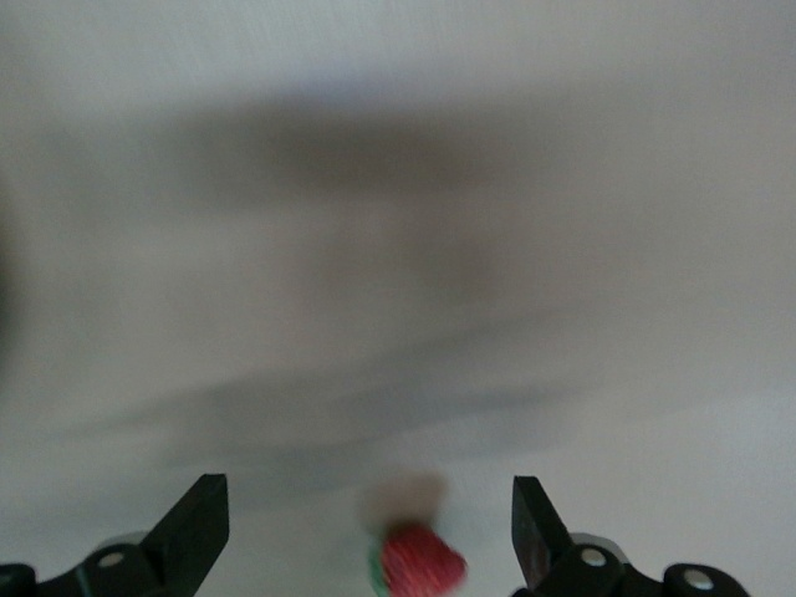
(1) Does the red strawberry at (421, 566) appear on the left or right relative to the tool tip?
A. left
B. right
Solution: B.
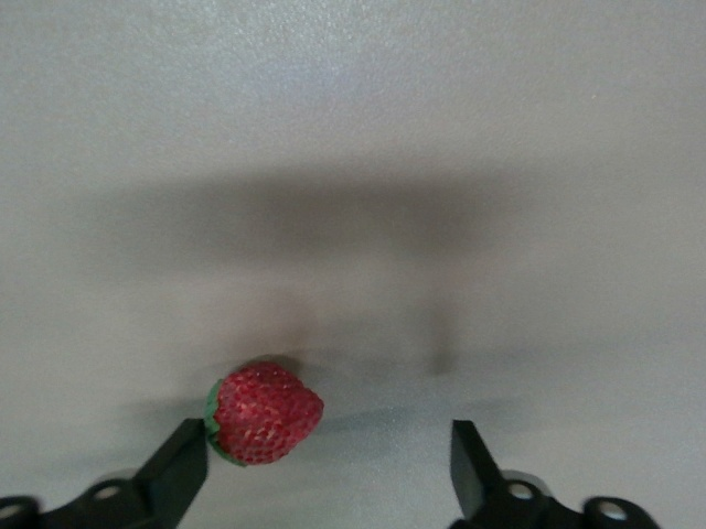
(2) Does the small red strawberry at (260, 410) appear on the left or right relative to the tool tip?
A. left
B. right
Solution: A.
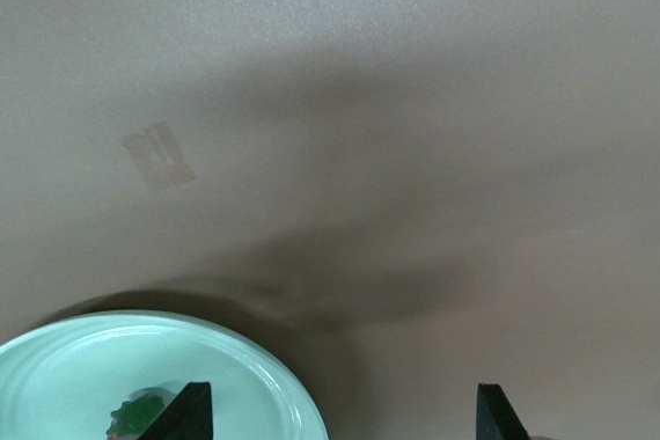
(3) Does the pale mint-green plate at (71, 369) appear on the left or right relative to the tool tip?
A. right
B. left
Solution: B.
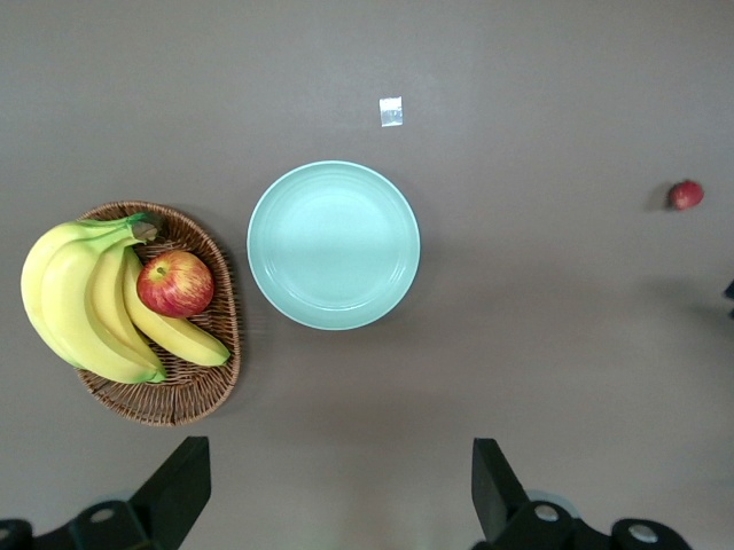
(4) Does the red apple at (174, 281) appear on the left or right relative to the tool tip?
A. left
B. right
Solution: A.
